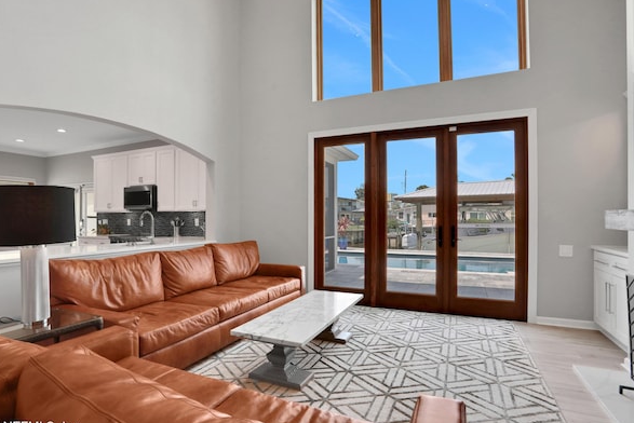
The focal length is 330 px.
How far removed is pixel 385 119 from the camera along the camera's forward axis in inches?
177

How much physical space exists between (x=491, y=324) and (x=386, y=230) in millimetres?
1621

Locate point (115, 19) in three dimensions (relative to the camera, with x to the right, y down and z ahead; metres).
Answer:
(-2.14, -2.03, 3.47)

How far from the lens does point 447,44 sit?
4340 millimetres

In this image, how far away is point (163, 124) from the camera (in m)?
4.03

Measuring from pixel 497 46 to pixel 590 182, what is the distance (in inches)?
76.1

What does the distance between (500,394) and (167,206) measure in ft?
18.4

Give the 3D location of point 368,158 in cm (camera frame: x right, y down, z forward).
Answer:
(71, -74, 462)

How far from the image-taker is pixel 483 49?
422 centimetres

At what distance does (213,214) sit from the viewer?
481 cm

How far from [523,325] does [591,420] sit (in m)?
1.86

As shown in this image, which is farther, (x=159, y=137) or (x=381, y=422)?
(x=159, y=137)

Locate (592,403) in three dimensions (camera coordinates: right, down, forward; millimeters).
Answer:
(1773, 1238, 2172)

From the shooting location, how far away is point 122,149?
6.81 meters

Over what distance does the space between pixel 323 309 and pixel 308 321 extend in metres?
0.35

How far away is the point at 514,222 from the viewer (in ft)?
12.9

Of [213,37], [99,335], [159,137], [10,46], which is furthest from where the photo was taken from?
[213,37]

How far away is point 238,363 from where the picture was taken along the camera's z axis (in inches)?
105

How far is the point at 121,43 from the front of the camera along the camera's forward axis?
3.52 metres

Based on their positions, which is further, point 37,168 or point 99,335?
point 37,168

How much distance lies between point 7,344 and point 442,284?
13.6ft

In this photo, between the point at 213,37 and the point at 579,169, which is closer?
the point at 579,169

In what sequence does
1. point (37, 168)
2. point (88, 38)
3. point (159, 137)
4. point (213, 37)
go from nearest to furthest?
point (88, 38) → point (159, 137) → point (213, 37) → point (37, 168)
